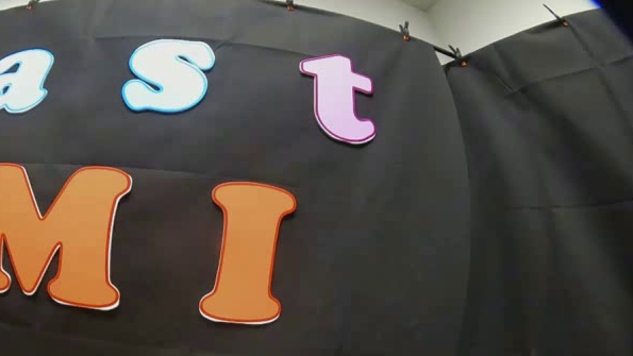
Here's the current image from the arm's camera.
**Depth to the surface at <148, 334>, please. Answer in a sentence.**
The surface at <148, 334> lies at roughly 53.8 cm from the camera.

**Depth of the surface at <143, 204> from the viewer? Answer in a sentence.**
In camera coordinates, the surface at <143, 204> has a depth of 61.7 cm.

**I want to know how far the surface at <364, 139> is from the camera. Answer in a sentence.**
The distance from the camera to the surface at <364, 139> is 87.4 cm.

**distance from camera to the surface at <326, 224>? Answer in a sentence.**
Seen from the camera, the surface at <326, 224> lies at a depth of 74.7 cm.

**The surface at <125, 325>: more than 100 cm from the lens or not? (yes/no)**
no

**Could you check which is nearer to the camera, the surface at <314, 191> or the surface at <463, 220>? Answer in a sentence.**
Between the surface at <463, 220> and the surface at <314, 191>, the nearer to the camera turns out to be the surface at <314, 191>.

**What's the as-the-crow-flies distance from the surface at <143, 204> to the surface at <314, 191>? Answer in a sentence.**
The estimated distance from the surface at <314, 191> to the surface at <143, 204> is 36.8 cm.

